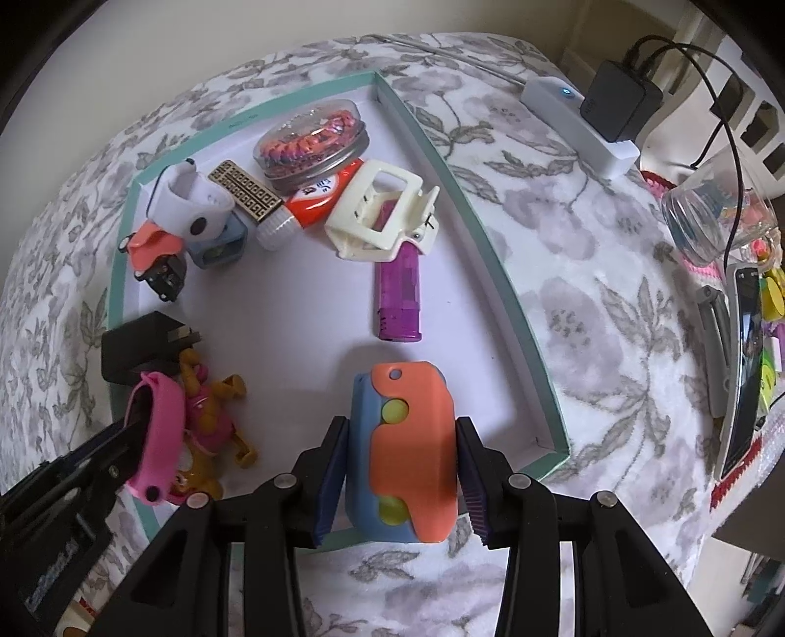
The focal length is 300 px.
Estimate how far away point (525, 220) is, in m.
0.166
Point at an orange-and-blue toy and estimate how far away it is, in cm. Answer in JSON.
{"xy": [402, 480], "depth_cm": 9.6}
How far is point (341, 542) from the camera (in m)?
0.105
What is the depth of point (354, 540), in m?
0.105
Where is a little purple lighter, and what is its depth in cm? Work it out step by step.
Pixel: (396, 277)
Edge pixels: (377, 293), (418, 291)
Apparent size = sqrt((418 - 377)**2 + (293 - 291)**2) = 41 px
Actual size ~ 2.0 cm
Distance from the camera = focal length * actual size / apparent size = 300 * 2.0 / 41 = 14.6 cm
